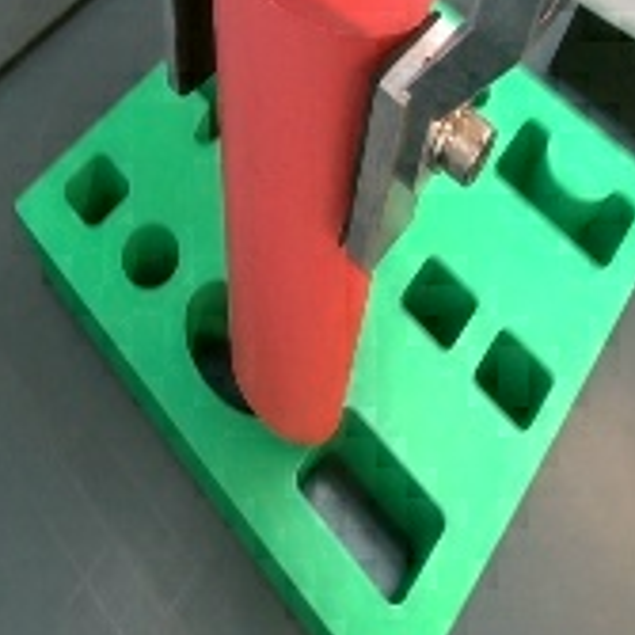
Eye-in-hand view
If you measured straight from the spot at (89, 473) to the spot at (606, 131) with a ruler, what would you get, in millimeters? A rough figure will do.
335
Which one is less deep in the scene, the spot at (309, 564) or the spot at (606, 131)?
spot at (309, 564)
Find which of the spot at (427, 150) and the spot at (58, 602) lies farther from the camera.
spot at (58, 602)
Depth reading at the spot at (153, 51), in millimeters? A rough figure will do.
364
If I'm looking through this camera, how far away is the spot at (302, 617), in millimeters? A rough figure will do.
248
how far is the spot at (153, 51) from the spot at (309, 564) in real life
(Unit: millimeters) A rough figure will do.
260
